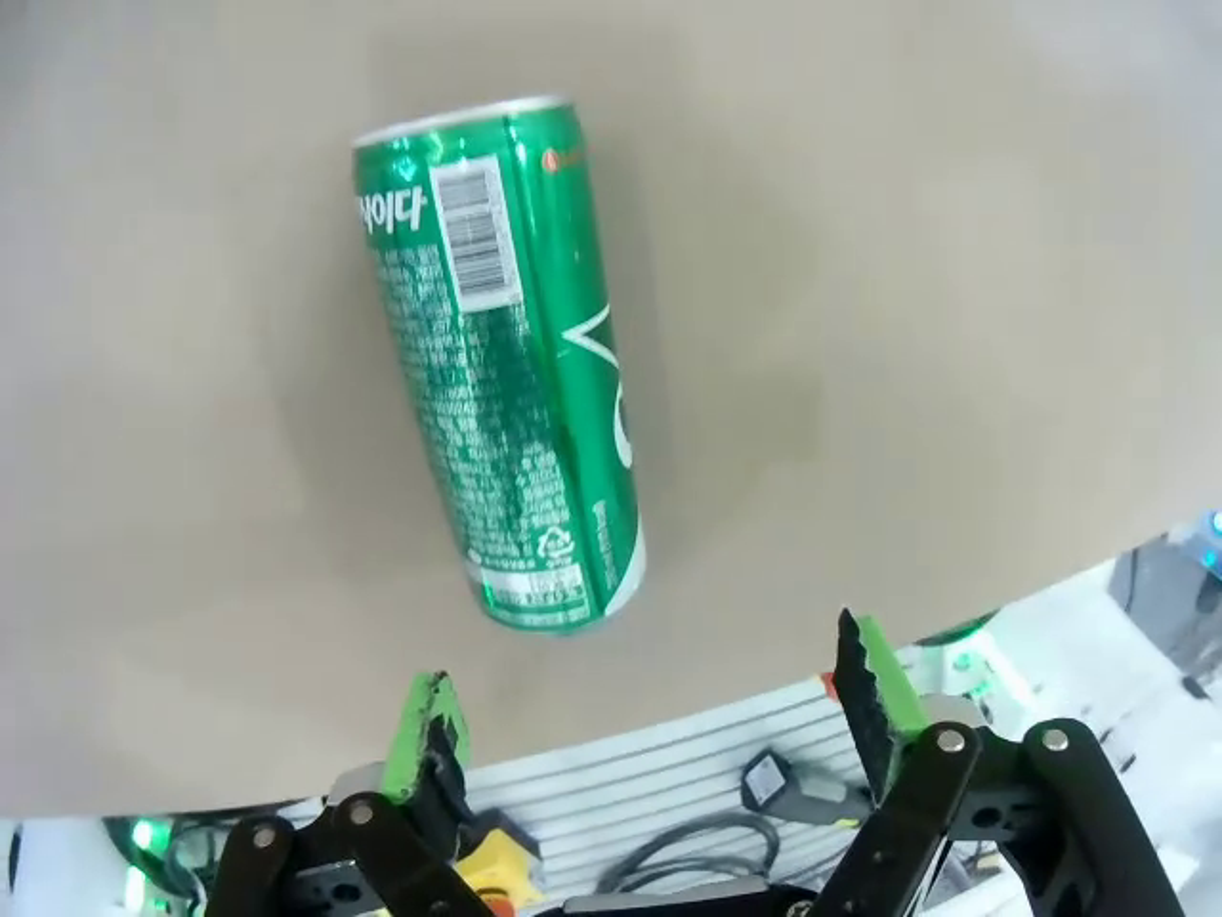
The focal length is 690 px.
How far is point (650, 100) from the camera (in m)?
0.17
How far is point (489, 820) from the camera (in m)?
0.50
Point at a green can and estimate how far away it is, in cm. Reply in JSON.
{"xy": [506, 365], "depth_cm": 14.3}
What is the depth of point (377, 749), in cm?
25.6
